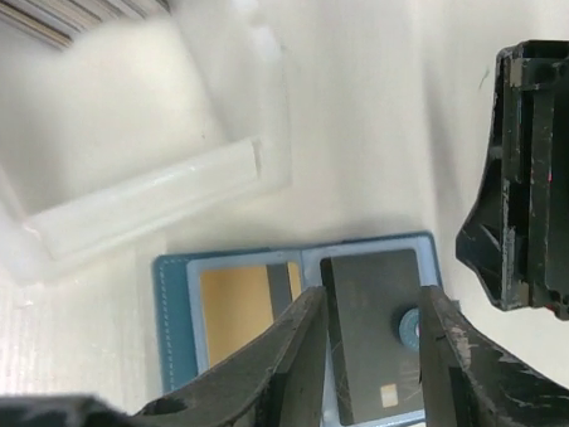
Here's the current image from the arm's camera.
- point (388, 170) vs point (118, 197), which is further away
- point (388, 170)
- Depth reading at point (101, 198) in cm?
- approximately 22.3 cm
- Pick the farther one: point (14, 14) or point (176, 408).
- point (14, 14)
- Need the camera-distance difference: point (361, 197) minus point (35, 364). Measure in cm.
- approximately 5.3 cm
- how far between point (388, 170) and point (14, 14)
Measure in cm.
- approximately 18.6 cm
